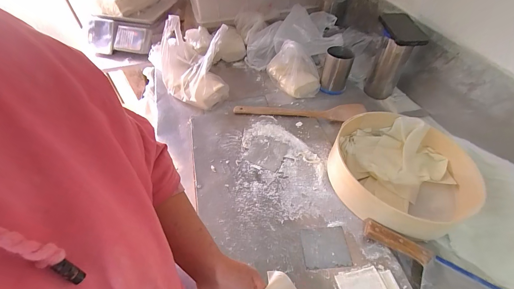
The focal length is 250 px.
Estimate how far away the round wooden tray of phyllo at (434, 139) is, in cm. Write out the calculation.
Opposite edges: (331, 148), (482, 206)
Physical size ≈ 34.9 cm
Apparent size = √((482 − 331)² + (206 − 148)²) = 162 px
Depth = focal length × physical size ÷ apparent size = 250 × 34.9 ÷ 162 = 53.9 cm
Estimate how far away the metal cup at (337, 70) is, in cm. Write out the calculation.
Opposite edges: (342, 46), (330, 94)
Physical size ≈ 15.5 cm
Apparent size = √((342 − 330)² + (94 − 46)²) = 49 px
Depth = focal length × physical size ÷ apparent size = 250 × 15.5 ÷ 49 = 79.1 cm
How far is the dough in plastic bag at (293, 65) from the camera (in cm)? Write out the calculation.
Opposite edges: (273, 57), (318, 91)
Physical size ≈ 17.7 cm
Apparent size = √((318 − 273)² + (91 − 57)²) = 56 px
Depth = focal length × physical size ÷ apparent size = 250 × 17.7 ÷ 56 = 79.0 cm
